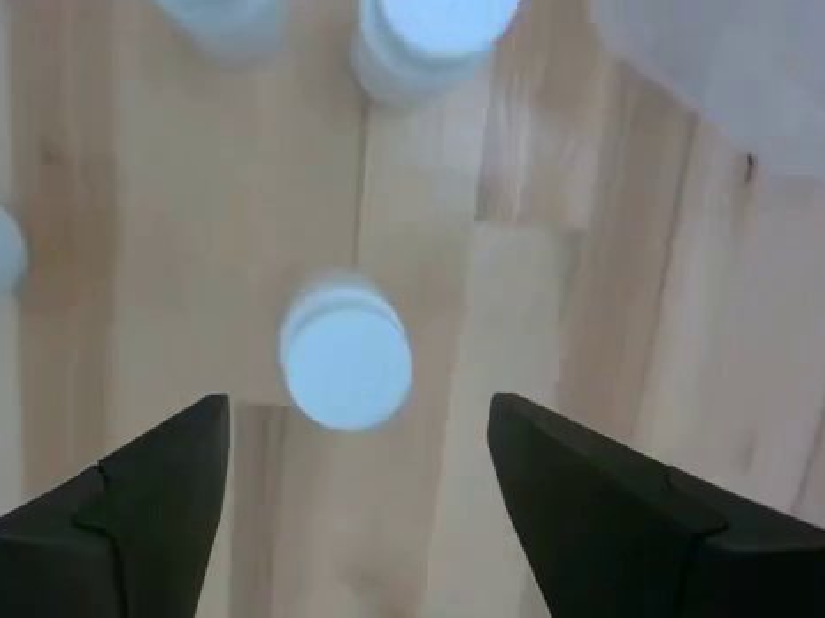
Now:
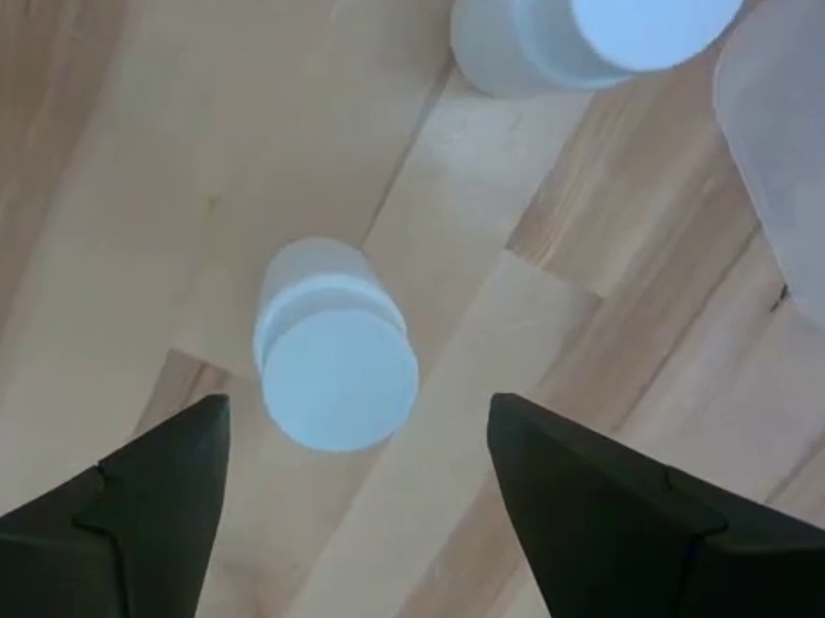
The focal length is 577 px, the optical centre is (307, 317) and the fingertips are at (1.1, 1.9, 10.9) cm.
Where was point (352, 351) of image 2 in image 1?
[348, 341]
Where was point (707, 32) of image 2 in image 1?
[505, 4]
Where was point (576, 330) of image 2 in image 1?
[570, 268]
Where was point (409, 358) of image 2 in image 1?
[398, 337]
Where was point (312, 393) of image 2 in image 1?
[329, 384]
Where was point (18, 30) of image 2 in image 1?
[45, 201]
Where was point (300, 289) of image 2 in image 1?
[300, 309]
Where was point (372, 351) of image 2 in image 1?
[364, 336]
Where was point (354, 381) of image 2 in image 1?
[359, 365]
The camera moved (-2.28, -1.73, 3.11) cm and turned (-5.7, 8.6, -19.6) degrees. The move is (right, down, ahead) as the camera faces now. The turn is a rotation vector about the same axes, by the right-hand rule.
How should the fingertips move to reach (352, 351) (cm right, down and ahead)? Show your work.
Match in image 1: (348, 341)
Lens distortion: small
With the camera's turn undone = (348, 341) rotated by (5.7, -8.6, 19.6) degrees = (262, 282)
Shift in x = 262 − 352 = -90 px
Pixels from centre = 262 − 307 = -45 px
Depth = (focal length × move right − pixels from centre × move ahead) / shift = (577 × (-2.28) − (-45) × 3.11) / (-90) = (-1315.56 − (-139.95)) / (-90) = -1175.61 / (-90) = 13.1 cm
Right of the camera = (x − centre x) × depth / focal length = (352 − 307) × 13.1 / 577 = 1.0 cm
Down from the camera = (y − centre y) × depth / focal length = (351 − 317) × 13.1 / 577 = 0.8 cm
Offset = (right, down, depth) − fingertips = (1.0, 0.8, 13.1) − (1.1, 1.9, 10.9) = (-0.1, -1.1, 2.2) cm
Between the fingers? no
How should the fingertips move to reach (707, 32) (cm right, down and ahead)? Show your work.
Match in image 1: (505, 4)
Lens distortion: small
With the camera's turn undone = (505, 4) rotated by (5.7, -8.6, 19.6) degrees = (523, 18)
Shift in x = 523 − 707 = -184 px
Pixels from centre = 523 − 307 = 216 px
Depth = (focal length × move right − pixels from centre × move ahead) / shift = (577 × (-2.28) − 216 × 3.11) / (-184) = (-1315.56 − 671.76) / (-184) = -1987.32 / (-184) = 10.8 cm
Right of the camera = (x − centre x) × depth / focal length = (707 − 307) × 10.8 / 577 = 7.5 cm
Down from the camera = (y − centre y) × depth / focal length = (32 − 317) × 10.8 / 577 = -5.3 cm
Offset = (right, down, depth) − fingertips = (7.5, -5.3, 10.8) − (1.1, 1.9, 10.9) = (6.4, -7.2, -0.1) cm
Between the fingers? no
